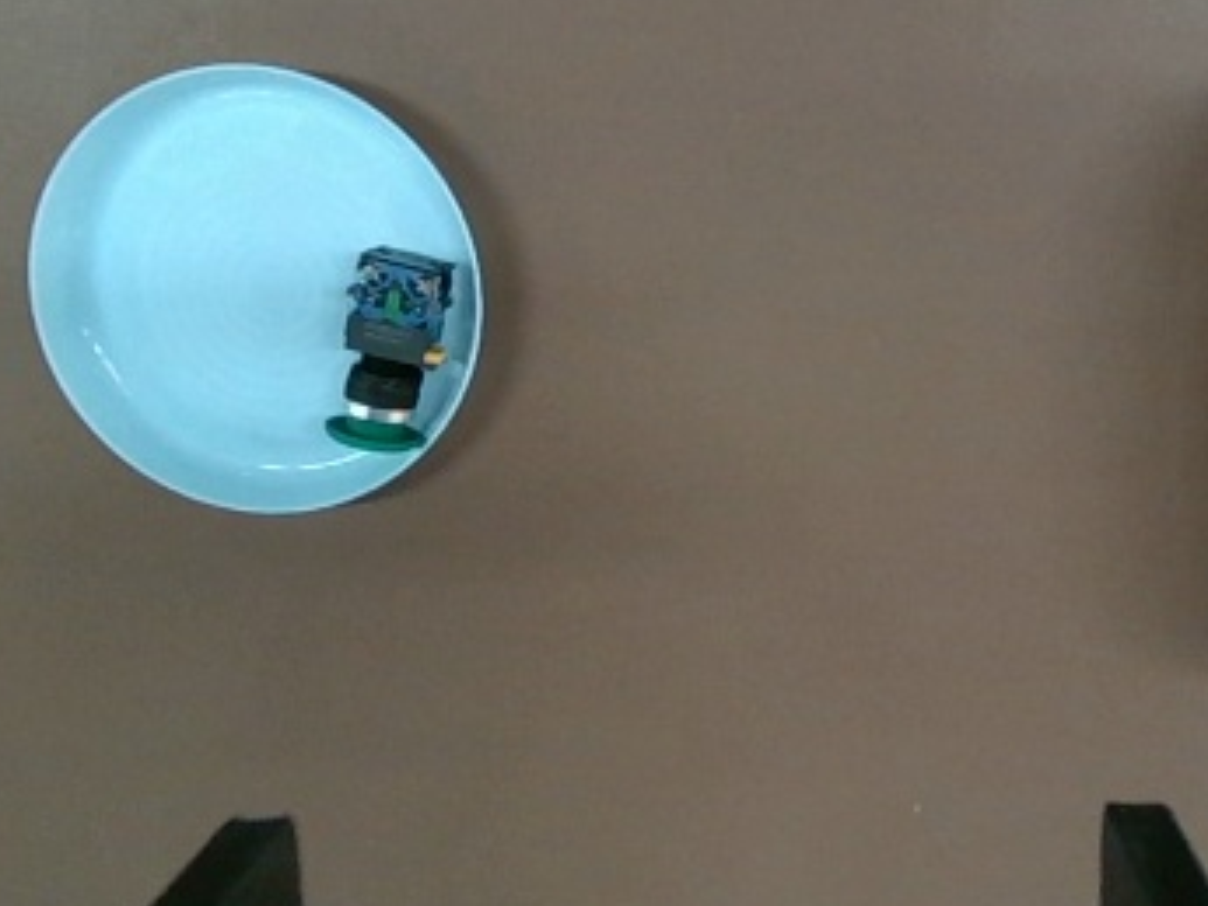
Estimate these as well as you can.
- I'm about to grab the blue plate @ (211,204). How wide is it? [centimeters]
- 18.6 cm, roughly.
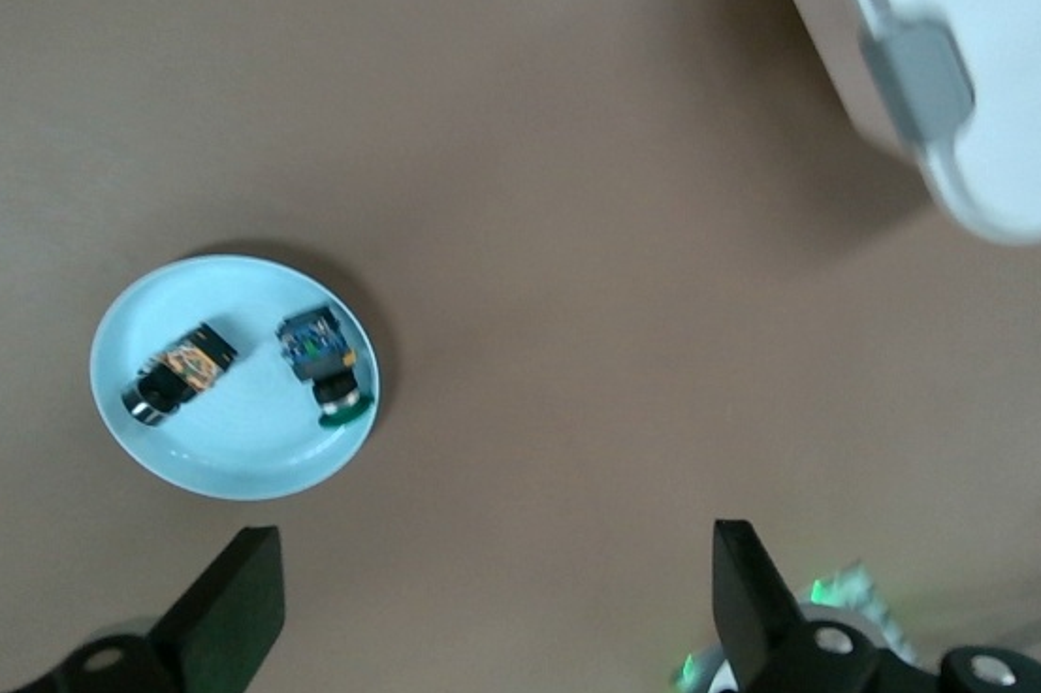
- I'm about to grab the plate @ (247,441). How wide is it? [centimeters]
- 19.0 cm, roughly.
